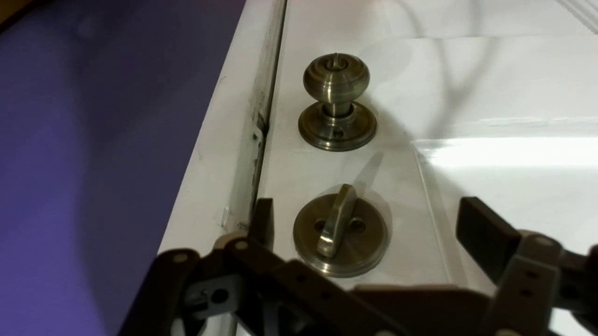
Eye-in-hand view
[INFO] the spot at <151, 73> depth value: 37.3 centimeters
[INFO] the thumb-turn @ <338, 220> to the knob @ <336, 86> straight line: 10.7 centimeters
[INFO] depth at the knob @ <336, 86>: 25.7 centimeters
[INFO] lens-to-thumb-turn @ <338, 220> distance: 20.5 centimeters
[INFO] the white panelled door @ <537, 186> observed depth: 27.4 centimeters
